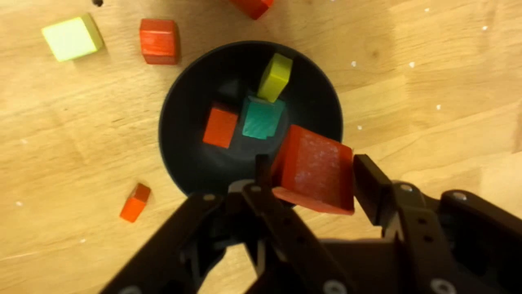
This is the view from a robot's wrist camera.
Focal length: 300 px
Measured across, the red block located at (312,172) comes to 44 mm.
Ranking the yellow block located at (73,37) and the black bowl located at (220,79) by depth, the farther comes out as the black bowl.
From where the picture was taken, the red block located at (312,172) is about 158 mm away.
